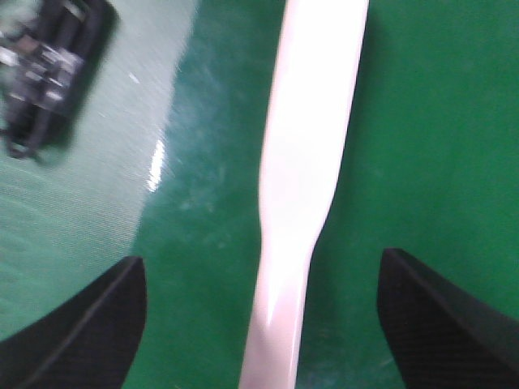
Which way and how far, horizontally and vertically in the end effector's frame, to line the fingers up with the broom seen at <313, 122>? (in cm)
2.7 cm to the right; 2.8 cm up.
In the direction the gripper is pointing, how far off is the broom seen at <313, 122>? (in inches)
About 3.6 in.
